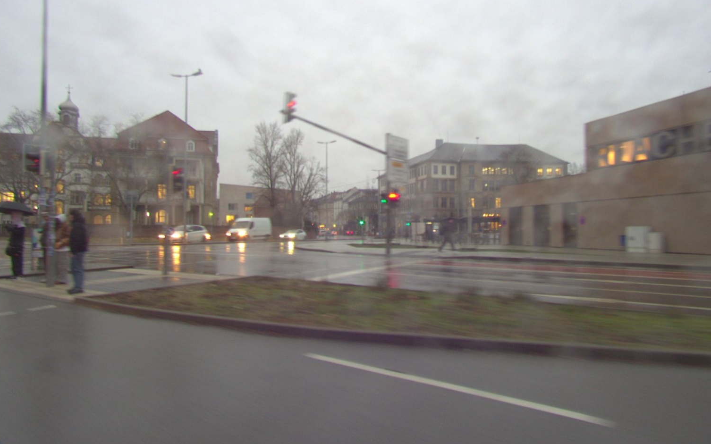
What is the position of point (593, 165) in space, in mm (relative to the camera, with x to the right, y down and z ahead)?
(14199, -3274, 27837)

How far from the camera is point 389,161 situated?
24.2m

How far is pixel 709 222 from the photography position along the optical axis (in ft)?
69.3

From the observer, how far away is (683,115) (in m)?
22.3

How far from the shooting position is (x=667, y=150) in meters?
23.1

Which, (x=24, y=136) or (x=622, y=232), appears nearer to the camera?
(x=622, y=232)

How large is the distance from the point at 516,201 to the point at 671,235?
42.0 feet

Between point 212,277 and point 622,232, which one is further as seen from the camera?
point 622,232

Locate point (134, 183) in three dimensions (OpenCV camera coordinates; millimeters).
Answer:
(-34376, -5862, 74005)

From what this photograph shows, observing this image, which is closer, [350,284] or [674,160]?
[350,284]

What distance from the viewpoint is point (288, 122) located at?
1770cm

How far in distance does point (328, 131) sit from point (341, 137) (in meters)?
0.99

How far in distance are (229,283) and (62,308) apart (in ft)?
11.7

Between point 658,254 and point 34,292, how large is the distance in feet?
83.2

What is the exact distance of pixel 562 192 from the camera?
30.2 metres

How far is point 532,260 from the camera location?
1949 cm

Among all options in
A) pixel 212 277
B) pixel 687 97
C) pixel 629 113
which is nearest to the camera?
pixel 212 277

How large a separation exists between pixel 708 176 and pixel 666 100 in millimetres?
4393

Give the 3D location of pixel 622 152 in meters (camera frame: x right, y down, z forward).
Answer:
(15.02, -3.82, 26.22)

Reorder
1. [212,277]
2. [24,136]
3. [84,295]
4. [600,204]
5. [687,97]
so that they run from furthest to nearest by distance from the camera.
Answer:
[24,136] > [600,204] > [687,97] > [212,277] > [84,295]

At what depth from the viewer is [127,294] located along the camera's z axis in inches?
379

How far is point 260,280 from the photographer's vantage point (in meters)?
12.1

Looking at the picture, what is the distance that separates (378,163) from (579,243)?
14062 millimetres
